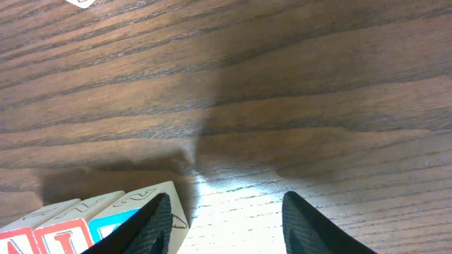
Would the gripper have to move left or right to meet the block at (18, 240)?
A) right B) left
-> B) left
How much distance separates the camera from the block at (18, 240)?
A) 0.21m B) 0.11m C) 0.03m D) 0.05m
-> B) 0.11m
